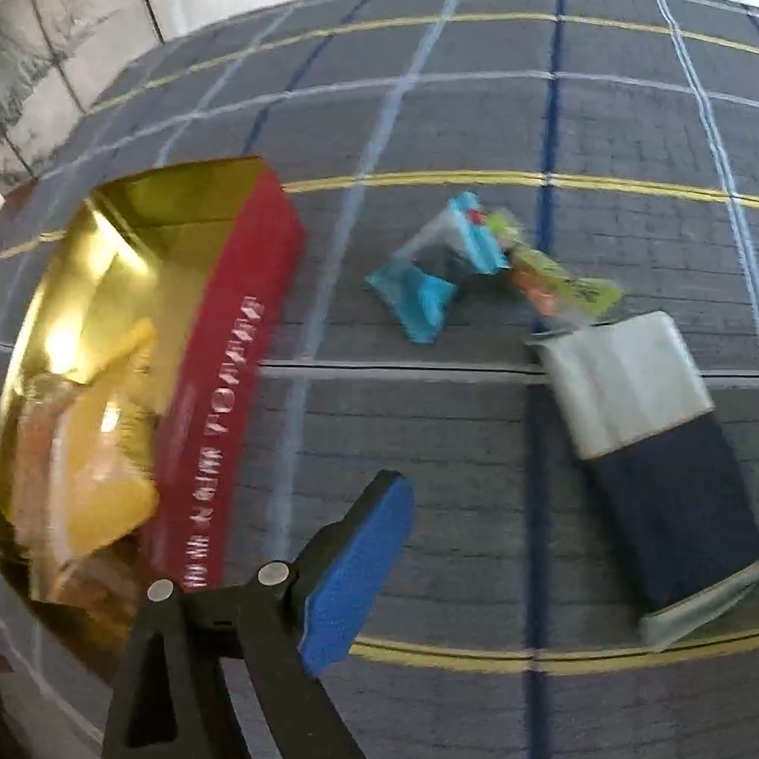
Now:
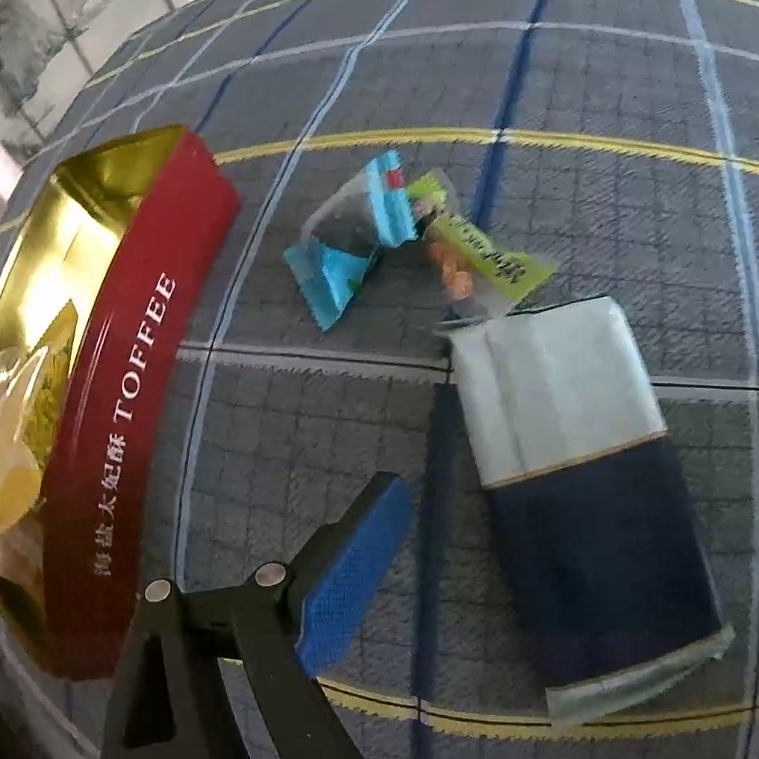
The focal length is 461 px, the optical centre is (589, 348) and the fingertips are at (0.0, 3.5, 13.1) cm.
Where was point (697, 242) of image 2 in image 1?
[715, 265]
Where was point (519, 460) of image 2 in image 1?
[610, 436]
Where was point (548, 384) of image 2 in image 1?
[628, 378]
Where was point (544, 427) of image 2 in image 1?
[627, 409]
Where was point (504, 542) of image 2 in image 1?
[605, 501]
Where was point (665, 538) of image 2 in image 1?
[720, 489]
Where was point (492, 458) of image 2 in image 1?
[589, 437]
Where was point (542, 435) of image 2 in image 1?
[626, 416]
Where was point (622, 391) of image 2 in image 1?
[680, 380]
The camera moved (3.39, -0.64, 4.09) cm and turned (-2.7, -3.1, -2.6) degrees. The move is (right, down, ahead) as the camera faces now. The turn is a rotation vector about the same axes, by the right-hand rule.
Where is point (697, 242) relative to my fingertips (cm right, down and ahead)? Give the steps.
Match in image 1: (715, 265)
Lens distortion: small
Corrected for the turn = (715, 265) rotated by (2.7, 3.1, 2.6) degrees = (748, 247)
Parallax in x = 748 - 697 = 51 px
Pixels from centre = 748 - 589 = 159 px
Depth = (focal length · move right - pixels from centre · move ahead) / parallax = (461 · 3.39 - 159 · 4.09) / 51 = (1562.79 - 650.31) / 51 = 912.48 / 51 = 17.9 cm
Right of the camera ≈ 4.3 cm
Down from the camera ≈ -4.3 cm
Offset = (right, down, depth) - fingertips = (4.3, -4.3, 17.9) - (0.0, 3.5, 13.1) = (4.3, -7.8, 4.8) cm
Would closing now pinch that exact spot? no
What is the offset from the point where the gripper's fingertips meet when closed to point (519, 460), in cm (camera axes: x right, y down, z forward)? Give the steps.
Match in image 1: (610, 436)
Lens distortion: small
Corrected for the turn = (610, 436) rotated by (2.7, 3.1, 2.6) degrees = (631, 415)
Parallax in x = 631 - 519 = 112 px
Pixels from centre = 631 - 589 = 42 px
Depth = (focal length · move right - pixels from centre · move ahead) / parallax = (461 · 3.39 - 42 · 4.09) / 112 = (1562.79 - 171.78) / 112 = 1391.01 / 112 = 12.4 cm
Right of the camera = (x - centre x) · depth / focal length = (519 - 589) · 12.4 / 461 = -1.9 cm
Down from the camera = (y - centre y) · depth / focal length = (460 - 348) · 12.4 / 461 = 3.0 cm
Offset = (right, down, depth) - fingertips = (-1.9, 3.0, 12.4) - (0.0, 3.5, 13.1) = (-1.9, -0.5, -0.7) cm
Would closing now pinch that exact spot? yes
